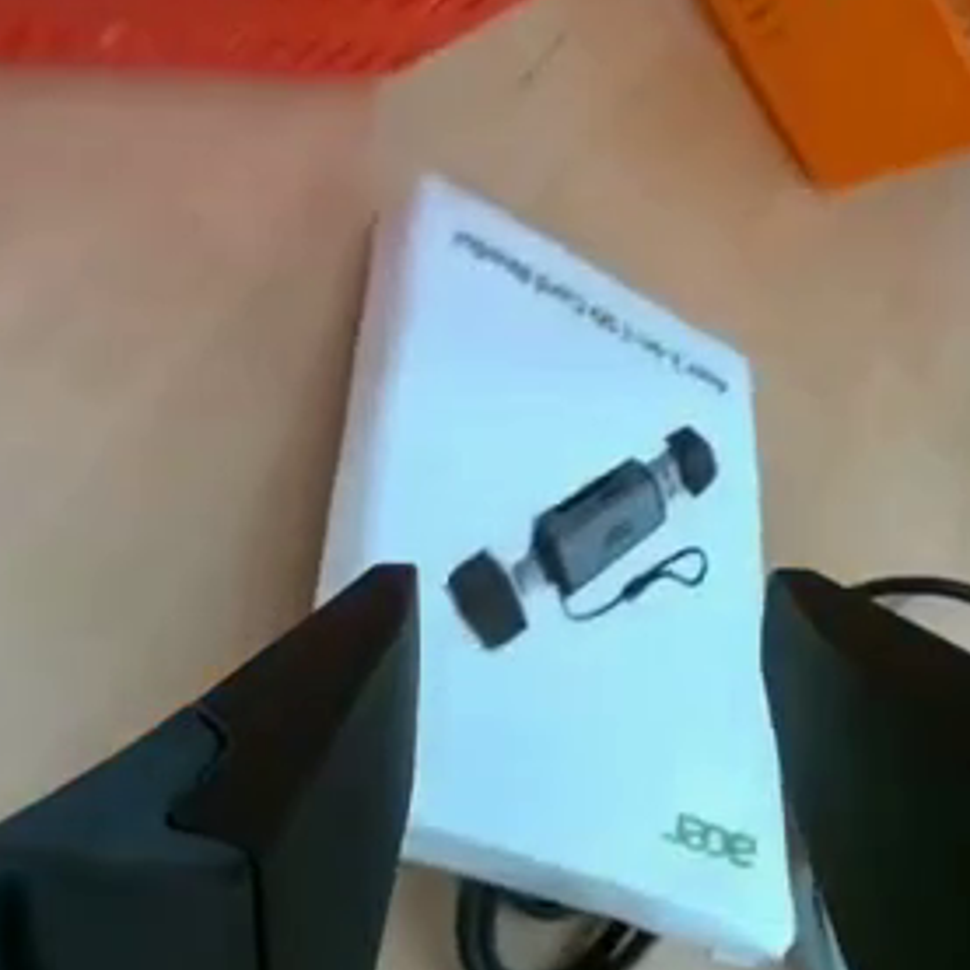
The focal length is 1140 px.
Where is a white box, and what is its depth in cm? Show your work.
Location: (544, 453)
Edge pixels: (514, 222), (568, 906)
Apparent span = sqrt((568 - 514)^2 + (906 - 222)^2) = 686 px
True span: about 11.5 cm
Distance from the camera = focal length * true span / apparent span = 1140 * 11.5 / 686 = 19.1 cm
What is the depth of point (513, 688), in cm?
15.6
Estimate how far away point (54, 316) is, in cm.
17.0
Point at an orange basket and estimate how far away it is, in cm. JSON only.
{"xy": [926, 50], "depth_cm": 25.5}
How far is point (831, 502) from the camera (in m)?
0.261
